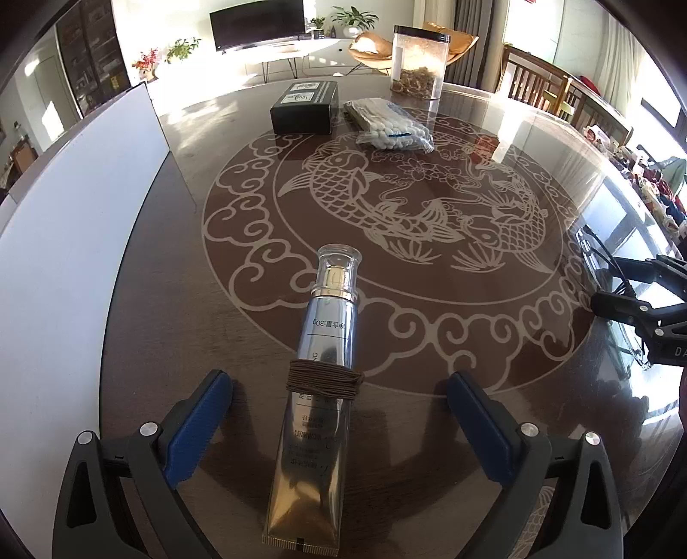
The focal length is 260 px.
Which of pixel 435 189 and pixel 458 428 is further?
pixel 435 189

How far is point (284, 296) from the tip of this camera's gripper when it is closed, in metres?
0.045

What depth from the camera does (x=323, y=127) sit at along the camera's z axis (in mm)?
216

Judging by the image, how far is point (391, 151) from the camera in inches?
8.18

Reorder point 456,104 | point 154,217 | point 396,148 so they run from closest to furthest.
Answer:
1. point 154,217
2. point 396,148
3. point 456,104

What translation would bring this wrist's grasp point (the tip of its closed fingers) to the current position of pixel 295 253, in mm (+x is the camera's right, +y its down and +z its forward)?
(-24, -61, 20)

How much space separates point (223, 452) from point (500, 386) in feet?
0.453

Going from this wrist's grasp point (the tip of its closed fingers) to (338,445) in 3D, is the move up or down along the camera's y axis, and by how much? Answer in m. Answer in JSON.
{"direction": "down", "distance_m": 0.020}

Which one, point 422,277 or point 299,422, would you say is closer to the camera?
point 299,422

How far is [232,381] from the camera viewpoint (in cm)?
11.5

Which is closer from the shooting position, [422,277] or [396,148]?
[422,277]

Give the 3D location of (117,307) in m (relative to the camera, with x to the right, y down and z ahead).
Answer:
(-0.150, 0.006, 0.135)

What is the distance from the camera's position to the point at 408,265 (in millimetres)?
146

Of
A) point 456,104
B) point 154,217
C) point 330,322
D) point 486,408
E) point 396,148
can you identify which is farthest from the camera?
point 456,104

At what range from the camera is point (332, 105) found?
0.215m

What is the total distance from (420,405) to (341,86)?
1.443 feet

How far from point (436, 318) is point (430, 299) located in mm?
11

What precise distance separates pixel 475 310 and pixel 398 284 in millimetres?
46

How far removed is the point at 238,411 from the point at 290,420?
0.033 metres

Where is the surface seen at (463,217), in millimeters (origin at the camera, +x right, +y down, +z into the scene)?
(91, -57, 166)

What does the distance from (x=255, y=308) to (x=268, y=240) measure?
0.152 feet

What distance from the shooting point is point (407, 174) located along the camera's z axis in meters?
0.189

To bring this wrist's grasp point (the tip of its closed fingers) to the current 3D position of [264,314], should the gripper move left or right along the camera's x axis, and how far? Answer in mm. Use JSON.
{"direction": "left", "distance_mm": 37}

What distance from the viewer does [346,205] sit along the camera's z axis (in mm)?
170

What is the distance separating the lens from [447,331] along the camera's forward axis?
0.413 feet

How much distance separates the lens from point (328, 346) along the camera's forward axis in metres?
0.098

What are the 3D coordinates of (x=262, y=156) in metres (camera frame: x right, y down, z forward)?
(-0.066, -0.127, 0.206)
